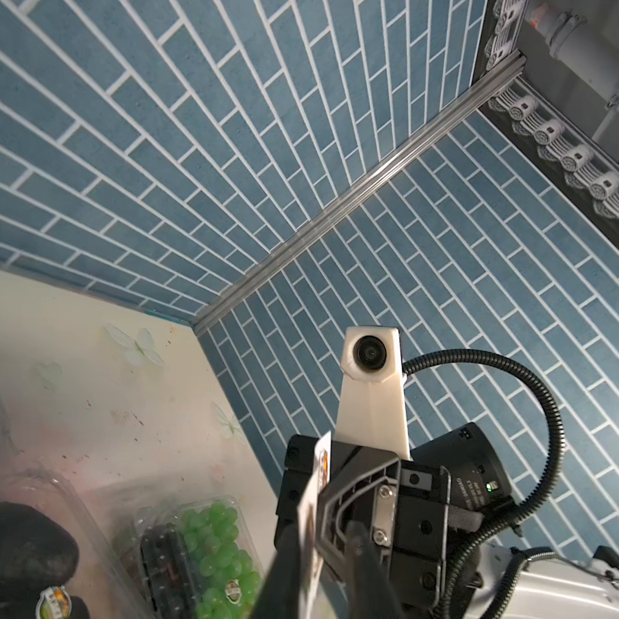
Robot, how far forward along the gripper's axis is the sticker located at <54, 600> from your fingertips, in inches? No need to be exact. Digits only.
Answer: 3
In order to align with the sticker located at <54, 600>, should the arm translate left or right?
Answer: left
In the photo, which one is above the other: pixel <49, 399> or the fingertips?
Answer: pixel <49, 399>
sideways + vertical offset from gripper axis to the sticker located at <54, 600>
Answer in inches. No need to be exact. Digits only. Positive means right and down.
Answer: [-7, 7]
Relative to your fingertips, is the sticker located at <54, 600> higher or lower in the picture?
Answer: lower
